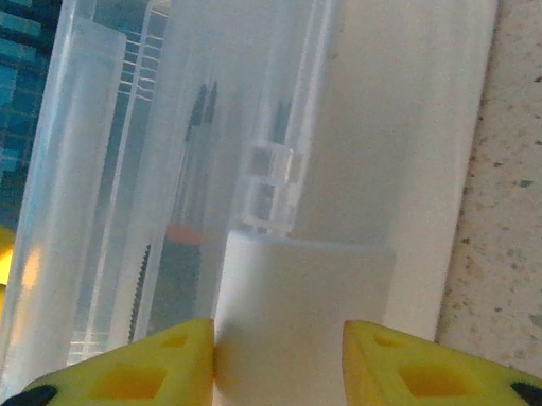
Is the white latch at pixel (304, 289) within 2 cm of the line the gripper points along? Yes.
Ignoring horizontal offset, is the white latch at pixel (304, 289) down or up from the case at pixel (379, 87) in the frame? Down.
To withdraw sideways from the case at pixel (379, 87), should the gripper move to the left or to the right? Left.
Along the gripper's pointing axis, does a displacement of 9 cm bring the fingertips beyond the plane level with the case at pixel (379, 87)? Yes.
